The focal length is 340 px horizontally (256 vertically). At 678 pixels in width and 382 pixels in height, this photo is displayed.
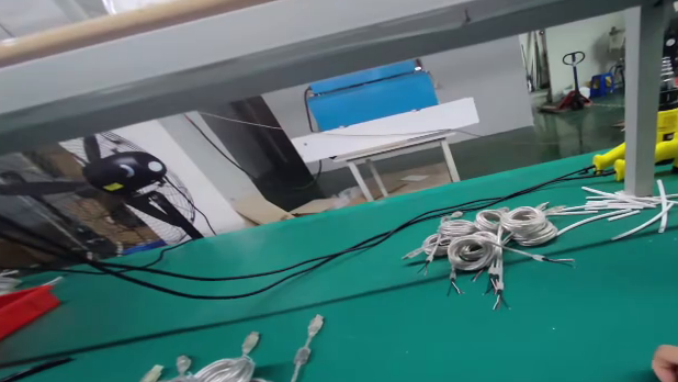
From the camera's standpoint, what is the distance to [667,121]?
0.66 meters

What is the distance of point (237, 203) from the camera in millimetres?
3396

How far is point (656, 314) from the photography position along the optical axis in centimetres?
27.6

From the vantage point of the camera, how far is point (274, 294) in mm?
685

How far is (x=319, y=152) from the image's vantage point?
109.67 inches

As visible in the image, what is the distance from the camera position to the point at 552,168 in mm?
897

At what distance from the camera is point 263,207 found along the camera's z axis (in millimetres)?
3450
